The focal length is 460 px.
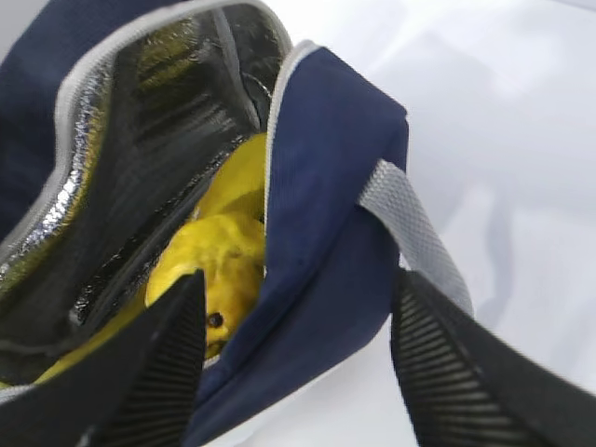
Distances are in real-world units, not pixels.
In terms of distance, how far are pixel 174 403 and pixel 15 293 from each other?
6.86 inches

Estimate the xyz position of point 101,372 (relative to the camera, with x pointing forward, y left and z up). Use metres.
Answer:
(0.074, 0.032, -0.027)

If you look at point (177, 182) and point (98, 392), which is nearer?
point (98, 392)

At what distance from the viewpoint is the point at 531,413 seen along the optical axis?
6.3cm

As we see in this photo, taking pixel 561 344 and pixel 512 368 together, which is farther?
pixel 561 344

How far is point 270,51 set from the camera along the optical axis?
26.3 centimetres

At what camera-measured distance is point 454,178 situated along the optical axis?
1.098ft

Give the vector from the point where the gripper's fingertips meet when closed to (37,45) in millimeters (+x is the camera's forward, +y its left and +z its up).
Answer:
(63, 103, 90)

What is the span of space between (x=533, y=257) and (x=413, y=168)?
4.08 inches

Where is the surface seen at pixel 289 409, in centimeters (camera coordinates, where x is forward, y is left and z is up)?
(30.1, 0.7, -13.3)

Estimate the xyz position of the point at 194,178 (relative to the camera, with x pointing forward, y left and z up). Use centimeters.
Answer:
(34.3, 7.9, 2.1)

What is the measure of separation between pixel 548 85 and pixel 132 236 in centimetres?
32.8

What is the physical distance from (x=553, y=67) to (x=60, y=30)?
12.95 inches

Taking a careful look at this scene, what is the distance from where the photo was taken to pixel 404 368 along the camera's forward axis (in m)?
0.11

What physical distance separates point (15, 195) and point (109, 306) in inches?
6.74

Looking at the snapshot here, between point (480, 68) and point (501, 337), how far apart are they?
20.9 cm

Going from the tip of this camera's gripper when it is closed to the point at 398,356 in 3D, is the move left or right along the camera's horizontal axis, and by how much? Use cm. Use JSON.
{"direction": "right", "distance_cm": 2.5}

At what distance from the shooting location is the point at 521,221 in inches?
12.04

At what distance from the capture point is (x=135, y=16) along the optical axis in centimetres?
19.7

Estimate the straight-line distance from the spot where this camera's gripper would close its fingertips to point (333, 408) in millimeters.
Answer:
202

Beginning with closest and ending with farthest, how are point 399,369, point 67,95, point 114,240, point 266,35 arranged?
point 399,369
point 67,95
point 266,35
point 114,240

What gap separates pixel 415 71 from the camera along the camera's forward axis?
0.39 metres

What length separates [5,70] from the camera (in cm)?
18.5

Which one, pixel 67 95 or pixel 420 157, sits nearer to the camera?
pixel 67 95

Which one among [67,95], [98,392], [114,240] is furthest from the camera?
[114,240]

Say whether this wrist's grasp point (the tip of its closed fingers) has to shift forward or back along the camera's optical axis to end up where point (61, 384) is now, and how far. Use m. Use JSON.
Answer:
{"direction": "back", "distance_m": 0.050}

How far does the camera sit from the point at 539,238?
0.30m
